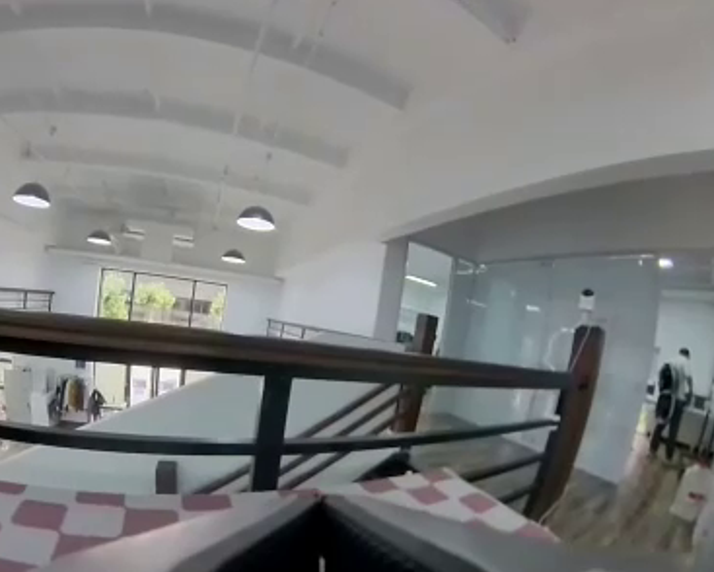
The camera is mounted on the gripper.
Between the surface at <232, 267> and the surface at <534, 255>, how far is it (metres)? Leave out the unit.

4.84

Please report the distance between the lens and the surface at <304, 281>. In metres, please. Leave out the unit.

5.23

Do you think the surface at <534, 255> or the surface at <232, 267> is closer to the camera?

surface at <534, 255>

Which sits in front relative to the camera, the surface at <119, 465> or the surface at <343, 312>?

surface at <119, 465>

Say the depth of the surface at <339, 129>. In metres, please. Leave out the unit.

3.67

